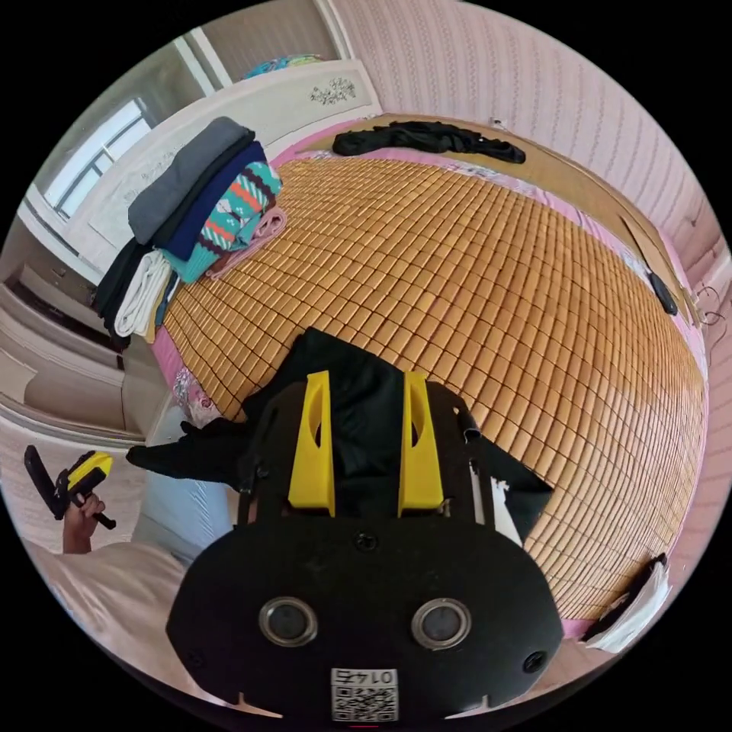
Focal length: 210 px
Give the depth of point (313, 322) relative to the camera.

about 29.2 centimetres

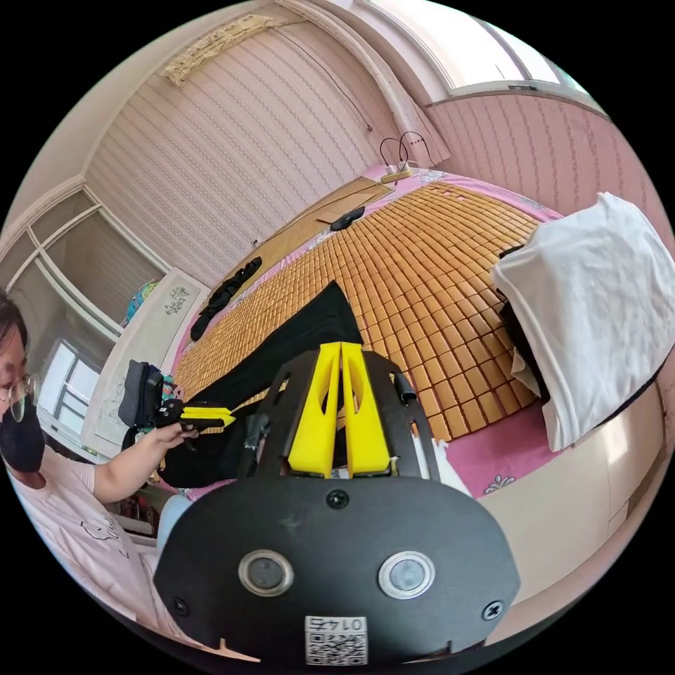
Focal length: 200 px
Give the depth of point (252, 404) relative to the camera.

about 40.6 centimetres

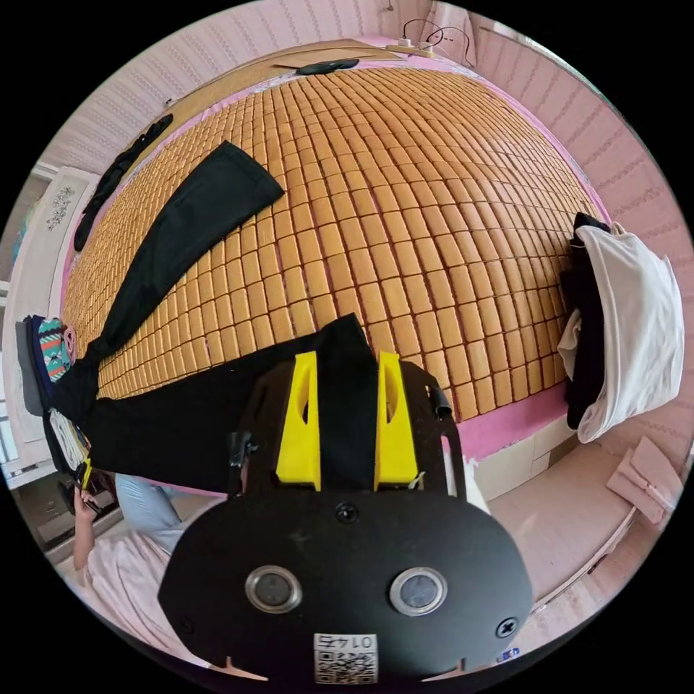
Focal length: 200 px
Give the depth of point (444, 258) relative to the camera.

about 16.3 centimetres

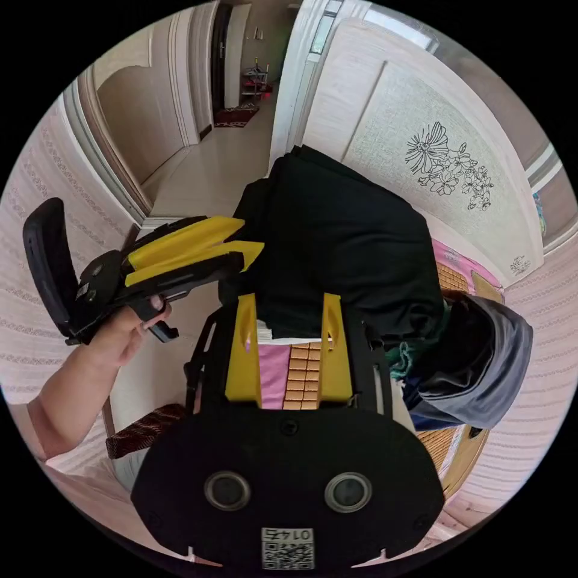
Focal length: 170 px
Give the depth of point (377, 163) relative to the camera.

about 30.3 centimetres

